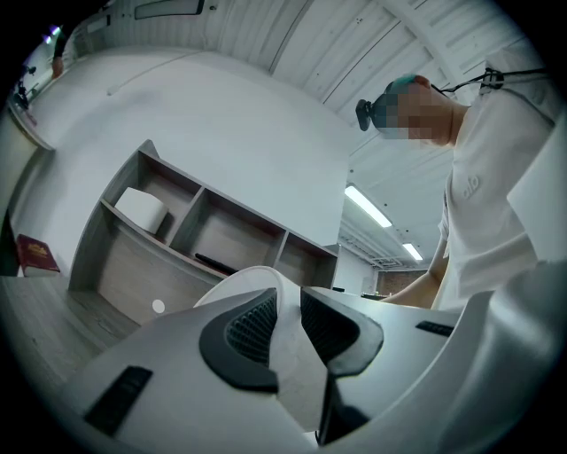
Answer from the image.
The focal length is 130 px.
At what distance from the camera does the surface at (399, 144) appear?
(1) 2 feet (2) 1 foot (3) 4 feet
Answer: 3
At what distance from the camera does the surface at (218, 117) appear?
(1) 2 feet (2) 4 feet
Answer: 1
At what distance from the camera does the surface at (337, 254) appear?
(1) 5 feet (2) 2 feet (3) 3 feet
Answer: 2
At what distance from the camera does the surface at (397, 255) appear?
(1) 7 feet (2) 49 feet (3) 25 feet (4) 13 feet
Answer: 4
At what distance from the camera does the surface at (200, 140) appear?
(1) 1 foot (2) 2 feet
Answer: 2
